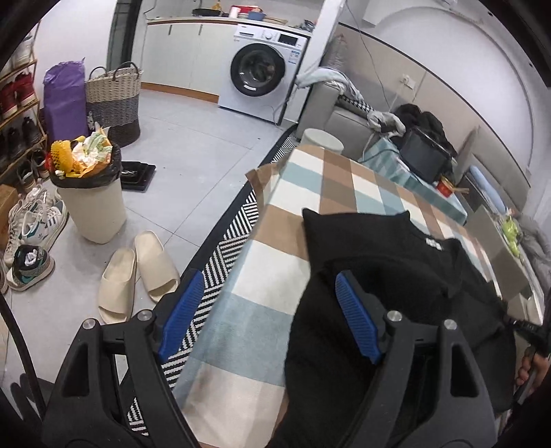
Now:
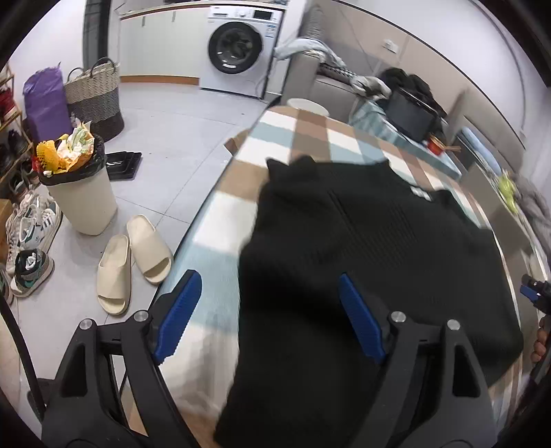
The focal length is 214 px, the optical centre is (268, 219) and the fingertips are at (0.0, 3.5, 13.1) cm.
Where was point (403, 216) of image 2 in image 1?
[418, 268]
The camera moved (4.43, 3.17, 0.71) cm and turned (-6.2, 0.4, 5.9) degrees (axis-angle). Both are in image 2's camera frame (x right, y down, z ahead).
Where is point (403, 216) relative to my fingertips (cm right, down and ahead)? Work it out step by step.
In image 1: (418, 268)
Lens distortion: too large to triangulate
Estimated depth ≈ 21.1 cm
Right of the camera ≈ 15.6 cm
Down from the camera ≈ -0.3 cm
From the fingertips = (right, down, depth) − fingertips = (15.6, -0.3, 21.1) − (0.0, 3.5, 13.1) = (15.6, -3.8, 8.0) cm
Between the fingers? no
